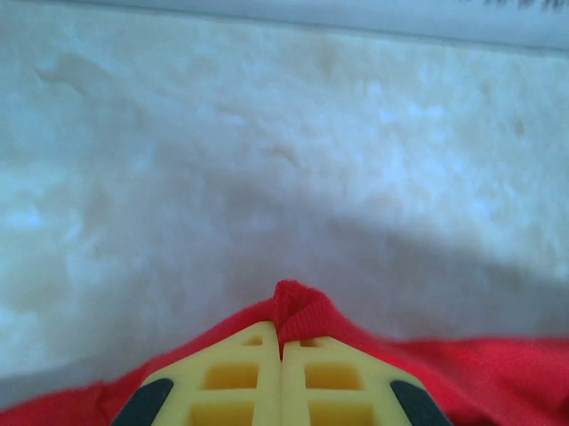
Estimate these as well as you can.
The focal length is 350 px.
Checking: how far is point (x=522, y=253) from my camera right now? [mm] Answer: 285 mm
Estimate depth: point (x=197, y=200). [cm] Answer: 23.9 cm
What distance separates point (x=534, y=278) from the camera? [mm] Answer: 283 mm
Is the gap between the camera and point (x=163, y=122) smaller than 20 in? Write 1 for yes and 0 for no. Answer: 1
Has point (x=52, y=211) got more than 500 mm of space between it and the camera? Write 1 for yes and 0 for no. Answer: 0
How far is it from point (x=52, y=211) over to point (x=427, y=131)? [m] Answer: 0.284 m
